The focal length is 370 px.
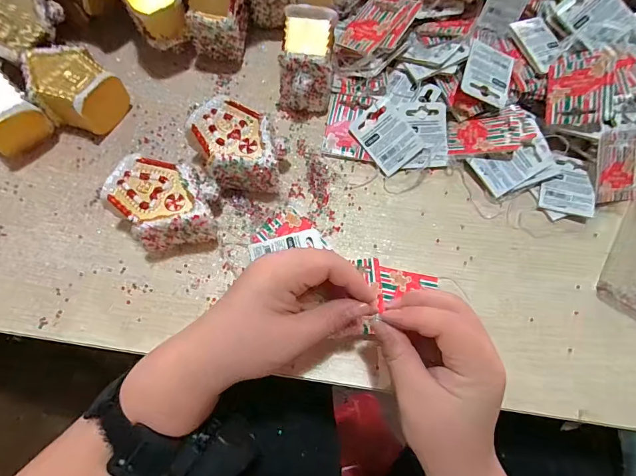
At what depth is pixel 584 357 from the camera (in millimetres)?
285

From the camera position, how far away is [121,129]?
13.86 inches

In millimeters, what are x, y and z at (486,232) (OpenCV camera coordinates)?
(147, -5, 324)

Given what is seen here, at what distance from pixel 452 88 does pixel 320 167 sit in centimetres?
15.1

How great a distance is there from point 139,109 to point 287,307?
26.7 cm

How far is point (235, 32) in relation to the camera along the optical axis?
0.349 metres

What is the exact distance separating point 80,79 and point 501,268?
1.285ft

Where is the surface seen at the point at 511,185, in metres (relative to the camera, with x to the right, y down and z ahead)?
(0.173, -0.047, 0.332)

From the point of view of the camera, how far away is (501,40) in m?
0.361

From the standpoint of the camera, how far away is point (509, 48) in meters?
0.360

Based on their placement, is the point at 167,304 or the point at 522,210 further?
the point at 522,210

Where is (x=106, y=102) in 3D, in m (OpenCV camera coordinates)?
(-0.185, -0.119, 0.327)

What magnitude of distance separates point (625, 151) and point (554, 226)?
0.092 meters

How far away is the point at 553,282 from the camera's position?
1.015 feet

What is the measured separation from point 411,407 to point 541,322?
0.148 m

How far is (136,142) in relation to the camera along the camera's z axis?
0.344m

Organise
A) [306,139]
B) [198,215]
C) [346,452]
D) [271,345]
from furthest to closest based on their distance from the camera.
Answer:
[346,452] > [306,139] > [198,215] > [271,345]

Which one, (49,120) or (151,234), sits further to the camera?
(49,120)

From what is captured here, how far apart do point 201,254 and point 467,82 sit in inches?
10.98

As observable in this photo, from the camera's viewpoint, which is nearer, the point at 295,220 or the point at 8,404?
the point at 295,220

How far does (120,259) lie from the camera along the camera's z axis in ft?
0.995

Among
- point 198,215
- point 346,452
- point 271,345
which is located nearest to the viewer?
point 271,345

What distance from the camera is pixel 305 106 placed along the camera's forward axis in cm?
35.9
